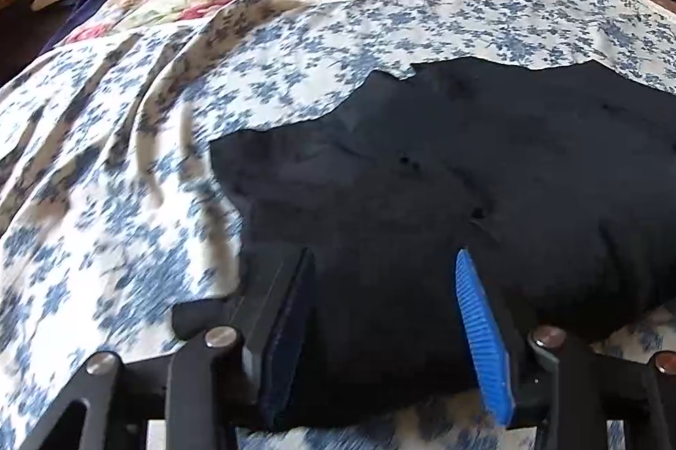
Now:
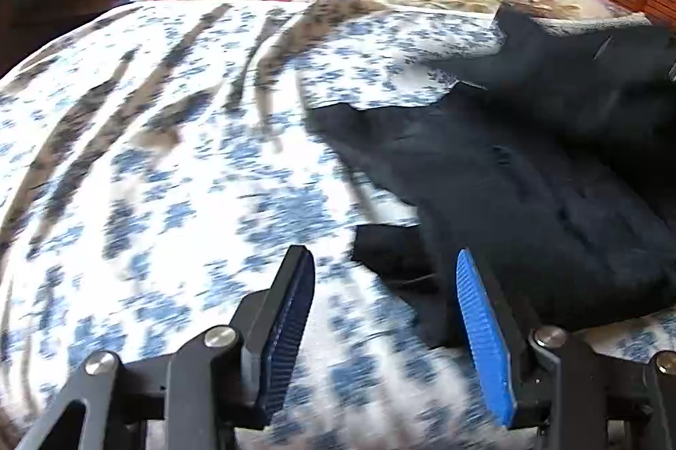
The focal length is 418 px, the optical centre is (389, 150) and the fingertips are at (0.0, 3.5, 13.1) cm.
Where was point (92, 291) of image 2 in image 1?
out of view
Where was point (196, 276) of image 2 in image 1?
[63, 365]
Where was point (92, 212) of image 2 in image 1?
out of view
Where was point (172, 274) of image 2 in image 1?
[47, 366]
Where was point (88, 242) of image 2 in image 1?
out of view
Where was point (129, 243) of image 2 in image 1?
[15, 334]
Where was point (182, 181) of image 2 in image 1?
[63, 258]
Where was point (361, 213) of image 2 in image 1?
[216, 278]
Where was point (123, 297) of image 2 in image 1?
[9, 392]
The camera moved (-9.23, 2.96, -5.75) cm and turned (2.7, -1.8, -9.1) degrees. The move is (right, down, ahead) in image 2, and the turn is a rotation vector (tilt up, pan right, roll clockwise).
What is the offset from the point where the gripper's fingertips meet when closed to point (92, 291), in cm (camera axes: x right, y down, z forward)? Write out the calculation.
Match in image 1: out of view, so can't triangulate
Depth by eye ≈ 19.8 cm
Right of the camera ≈ -18.2 cm
Down from the camera ≈ 8.7 cm
Offset = (right, down, depth) - fingertips = (-18.2, 8.7, 19.8) - (0.0, 3.5, 13.1) = (-18.2, 5.2, 6.7) cm
Is that point where the fingertips would close? no
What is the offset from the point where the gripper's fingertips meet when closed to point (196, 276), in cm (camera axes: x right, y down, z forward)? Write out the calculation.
Match in image 1: (63, 365)
Lens distortion: too large to triangulate
Depth by eye ≈ 22.3 cm
Right of the camera ≈ -11.5 cm
Down from the camera ≈ 7.6 cm
Offset = (right, down, depth) - fingertips = (-11.5, 7.6, 22.3) - (0.0, 3.5, 13.1) = (-11.5, 4.1, 9.2) cm
Is that point where the fingertips would close? no
